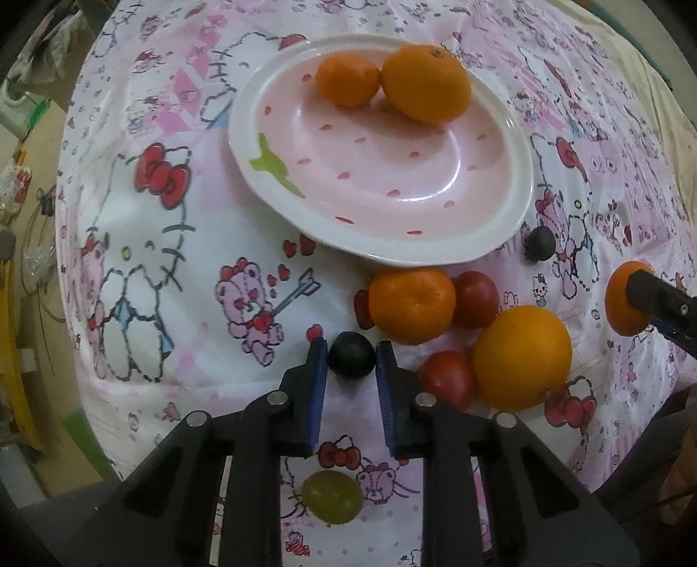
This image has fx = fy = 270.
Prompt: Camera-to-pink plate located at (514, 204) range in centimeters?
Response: 14.0 cm

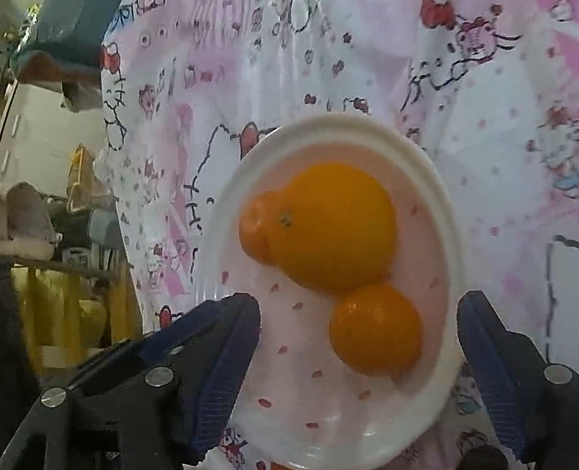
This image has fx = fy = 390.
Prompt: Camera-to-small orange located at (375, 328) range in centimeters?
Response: 16.0 cm

